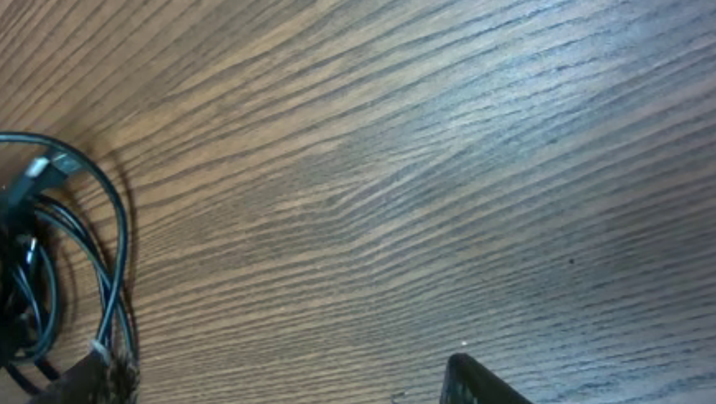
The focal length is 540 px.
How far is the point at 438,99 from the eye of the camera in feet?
0.644

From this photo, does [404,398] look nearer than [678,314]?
No

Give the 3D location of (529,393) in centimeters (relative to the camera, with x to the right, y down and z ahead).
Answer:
(6.1, 6.9, 20.3)

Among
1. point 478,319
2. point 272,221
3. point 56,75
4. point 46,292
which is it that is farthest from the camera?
point 46,292

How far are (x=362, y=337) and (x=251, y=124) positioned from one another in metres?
0.101

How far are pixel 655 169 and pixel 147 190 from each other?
0.210 metres

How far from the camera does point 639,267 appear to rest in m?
0.183

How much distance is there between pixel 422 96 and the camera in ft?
0.651

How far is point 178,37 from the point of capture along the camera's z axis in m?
0.233

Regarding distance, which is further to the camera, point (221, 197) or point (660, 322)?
point (221, 197)

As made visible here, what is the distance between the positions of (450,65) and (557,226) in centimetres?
6.6

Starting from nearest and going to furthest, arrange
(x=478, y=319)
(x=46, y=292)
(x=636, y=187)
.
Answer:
(x=636, y=187), (x=478, y=319), (x=46, y=292)

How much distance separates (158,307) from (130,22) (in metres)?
0.141

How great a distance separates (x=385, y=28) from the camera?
0.653 ft

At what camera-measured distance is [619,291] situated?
0.610 feet

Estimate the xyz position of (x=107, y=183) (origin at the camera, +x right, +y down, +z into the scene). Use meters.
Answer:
(-0.127, -0.009, 0.258)

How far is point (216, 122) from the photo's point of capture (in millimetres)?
233

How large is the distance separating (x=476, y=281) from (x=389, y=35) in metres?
0.096

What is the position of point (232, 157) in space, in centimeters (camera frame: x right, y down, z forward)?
(-5.6, -2.0, 23.2)

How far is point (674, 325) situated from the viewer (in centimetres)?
18.2

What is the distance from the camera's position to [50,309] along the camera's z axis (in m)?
0.283

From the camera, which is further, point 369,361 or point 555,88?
point 369,361

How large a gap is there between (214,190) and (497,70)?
130 millimetres
